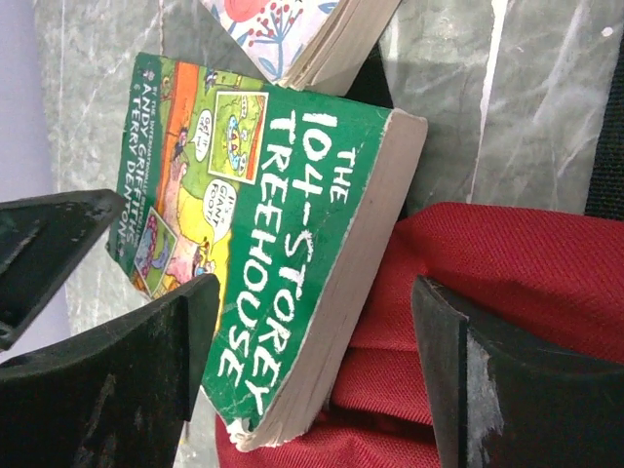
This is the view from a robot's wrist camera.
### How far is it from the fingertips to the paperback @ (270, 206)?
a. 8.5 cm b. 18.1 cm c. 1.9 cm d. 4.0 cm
d

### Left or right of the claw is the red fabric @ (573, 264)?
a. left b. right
b

